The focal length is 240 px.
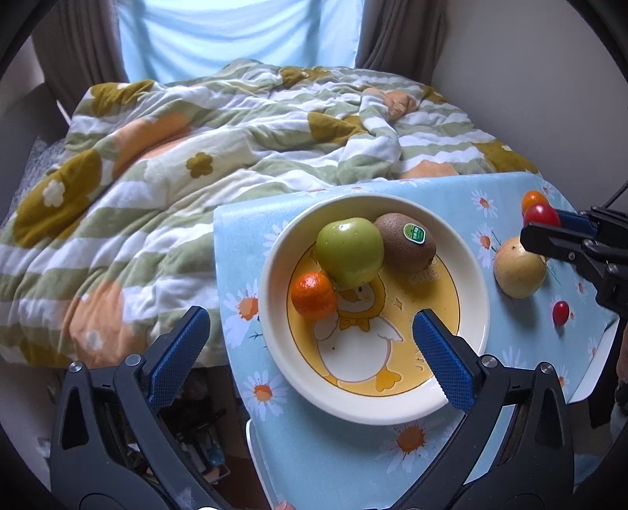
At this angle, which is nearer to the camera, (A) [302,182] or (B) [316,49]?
(A) [302,182]

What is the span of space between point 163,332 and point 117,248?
0.230 metres

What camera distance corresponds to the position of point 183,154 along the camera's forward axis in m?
0.496

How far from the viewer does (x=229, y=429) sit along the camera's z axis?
0.502 meters

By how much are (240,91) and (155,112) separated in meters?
0.290

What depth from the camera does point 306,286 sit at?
0.549ft

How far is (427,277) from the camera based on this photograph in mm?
214

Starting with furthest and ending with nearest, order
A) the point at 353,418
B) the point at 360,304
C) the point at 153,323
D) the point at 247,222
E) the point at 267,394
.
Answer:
the point at 153,323 > the point at 247,222 > the point at 360,304 > the point at 267,394 > the point at 353,418

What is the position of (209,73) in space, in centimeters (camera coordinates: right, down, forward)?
(-56.2, -90.4, 99.4)

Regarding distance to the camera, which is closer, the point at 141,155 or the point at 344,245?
the point at 344,245

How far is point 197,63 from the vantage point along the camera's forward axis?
0.925 meters

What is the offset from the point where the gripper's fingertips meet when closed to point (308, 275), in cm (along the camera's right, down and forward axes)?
(-0.3, -0.9, 4.3)

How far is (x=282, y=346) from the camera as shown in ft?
0.500

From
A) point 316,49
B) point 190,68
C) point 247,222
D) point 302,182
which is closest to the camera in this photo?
point 247,222

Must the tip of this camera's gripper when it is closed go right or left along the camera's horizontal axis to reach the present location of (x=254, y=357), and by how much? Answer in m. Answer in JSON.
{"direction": "left", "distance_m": 0.046}

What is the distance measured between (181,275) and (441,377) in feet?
1.304

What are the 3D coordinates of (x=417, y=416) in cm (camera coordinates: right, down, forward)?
(7.2, 12.2, 12.2)

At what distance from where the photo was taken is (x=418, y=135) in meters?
0.704

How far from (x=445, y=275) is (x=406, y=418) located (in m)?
0.143

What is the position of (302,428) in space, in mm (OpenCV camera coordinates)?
(-8, 145, 144)

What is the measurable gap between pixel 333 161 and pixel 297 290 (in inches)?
18.24

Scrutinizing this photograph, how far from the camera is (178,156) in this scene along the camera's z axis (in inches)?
19.33

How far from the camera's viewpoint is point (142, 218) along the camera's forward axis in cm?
45.1

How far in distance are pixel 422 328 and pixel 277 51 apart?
143.2cm

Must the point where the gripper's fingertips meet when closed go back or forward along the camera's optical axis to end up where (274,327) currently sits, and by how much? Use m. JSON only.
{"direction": "forward", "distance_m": 0.028}

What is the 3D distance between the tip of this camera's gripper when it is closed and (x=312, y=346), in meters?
0.066

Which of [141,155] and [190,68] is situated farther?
[190,68]
